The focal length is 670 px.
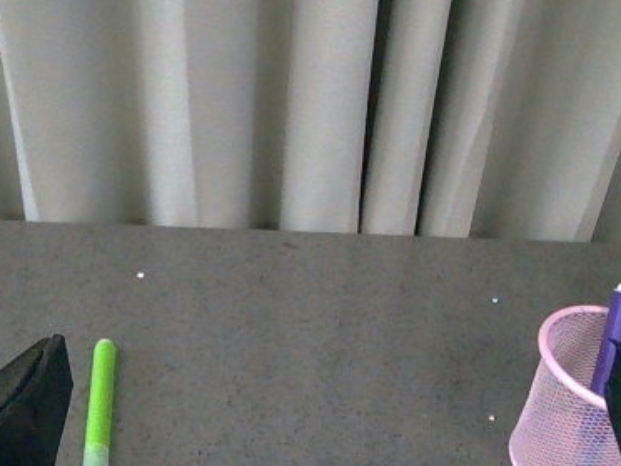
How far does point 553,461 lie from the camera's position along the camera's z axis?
0.407m

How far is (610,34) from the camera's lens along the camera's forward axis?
0.585 meters

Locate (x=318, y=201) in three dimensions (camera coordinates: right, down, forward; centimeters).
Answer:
(0.7, -3.1, 65.5)

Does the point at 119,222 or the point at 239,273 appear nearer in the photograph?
the point at 239,273

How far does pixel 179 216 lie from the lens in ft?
2.151

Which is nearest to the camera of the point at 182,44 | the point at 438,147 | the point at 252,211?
the point at 182,44

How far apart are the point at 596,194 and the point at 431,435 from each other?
1.085ft

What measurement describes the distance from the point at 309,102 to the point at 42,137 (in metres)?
0.245

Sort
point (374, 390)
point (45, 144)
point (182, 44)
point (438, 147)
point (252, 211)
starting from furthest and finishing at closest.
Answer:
point (252, 211) → point (438, 147) → point (45, 144) → point (182, 44) → point (374, 390)

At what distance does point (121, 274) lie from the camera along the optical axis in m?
0.585

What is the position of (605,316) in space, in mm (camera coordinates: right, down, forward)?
(185, 52, 429)

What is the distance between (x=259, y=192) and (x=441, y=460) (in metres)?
0.333

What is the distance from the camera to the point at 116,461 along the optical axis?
41.4 cm

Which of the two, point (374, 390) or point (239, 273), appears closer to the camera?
point (374, 390)

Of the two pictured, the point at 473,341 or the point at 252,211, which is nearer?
the point at 473,341

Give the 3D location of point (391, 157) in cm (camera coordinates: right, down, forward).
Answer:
(7.5, -7.1, 63.2)

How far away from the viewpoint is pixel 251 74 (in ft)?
1.948

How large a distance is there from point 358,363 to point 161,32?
31.7cm

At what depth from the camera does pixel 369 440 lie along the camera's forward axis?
450 millimetres

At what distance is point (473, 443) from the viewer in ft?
1.498

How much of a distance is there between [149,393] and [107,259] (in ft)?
0.587

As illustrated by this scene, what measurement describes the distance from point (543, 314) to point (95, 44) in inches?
18.00

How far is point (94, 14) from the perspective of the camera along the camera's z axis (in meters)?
0.563
